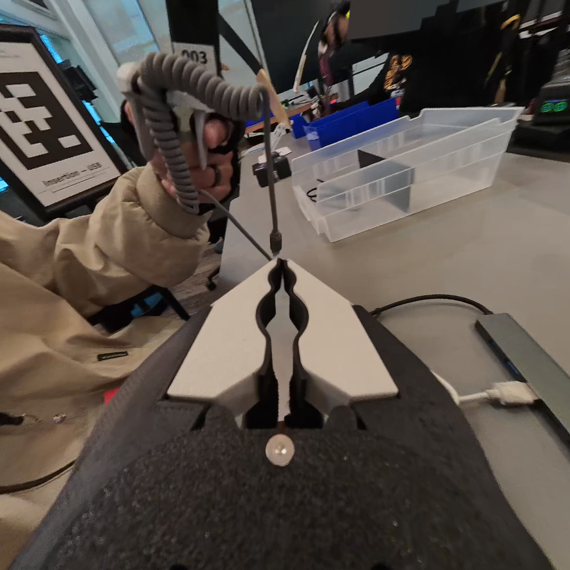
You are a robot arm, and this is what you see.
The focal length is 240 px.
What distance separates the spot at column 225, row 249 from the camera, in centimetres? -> 50.9
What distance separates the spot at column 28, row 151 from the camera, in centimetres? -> 47.5
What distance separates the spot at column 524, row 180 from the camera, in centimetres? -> 36.6
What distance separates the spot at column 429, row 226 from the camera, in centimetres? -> 35.2
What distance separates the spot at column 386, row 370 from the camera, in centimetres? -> 7.0
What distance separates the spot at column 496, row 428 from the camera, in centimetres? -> 15.9
